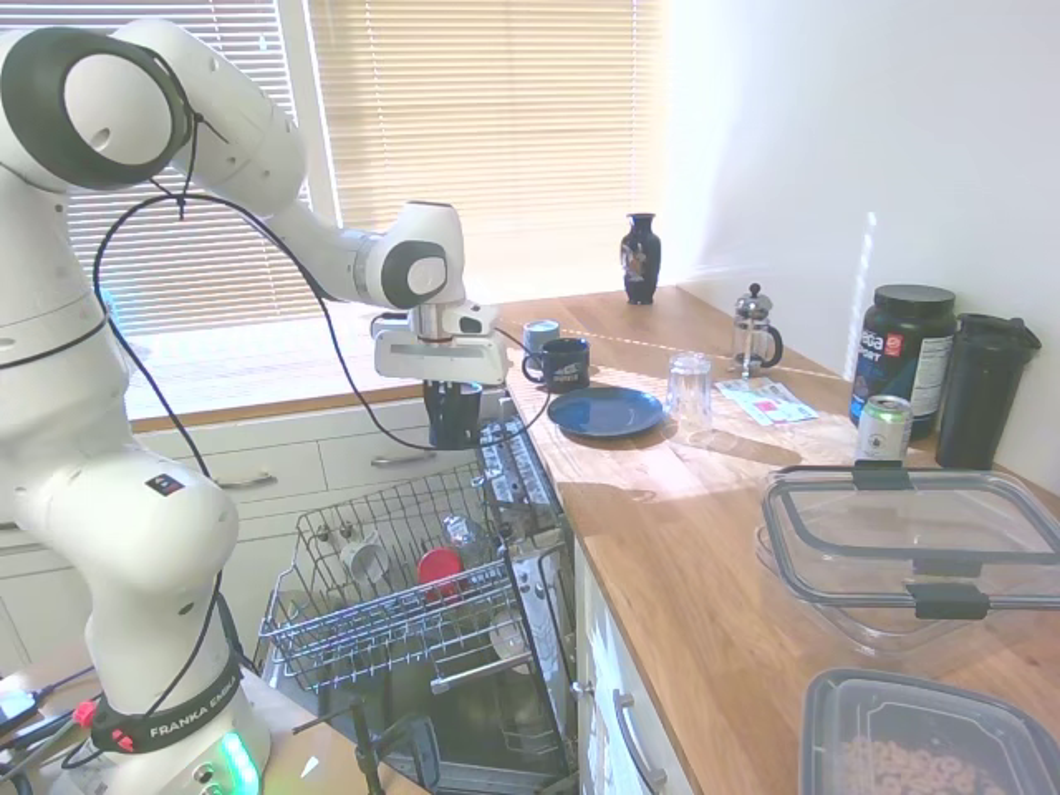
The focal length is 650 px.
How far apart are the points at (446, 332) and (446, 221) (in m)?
0.149
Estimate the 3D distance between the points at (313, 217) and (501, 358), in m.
0.306
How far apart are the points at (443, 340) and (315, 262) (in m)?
0.198
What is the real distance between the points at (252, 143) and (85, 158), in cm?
17.0
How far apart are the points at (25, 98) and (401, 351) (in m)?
0.567
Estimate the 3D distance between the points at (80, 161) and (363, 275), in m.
0.372
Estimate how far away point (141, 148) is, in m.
0.459
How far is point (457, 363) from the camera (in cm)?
94.1
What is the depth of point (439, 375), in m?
0.954
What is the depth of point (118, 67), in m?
0.438
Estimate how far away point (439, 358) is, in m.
0.944
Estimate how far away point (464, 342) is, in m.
0.914
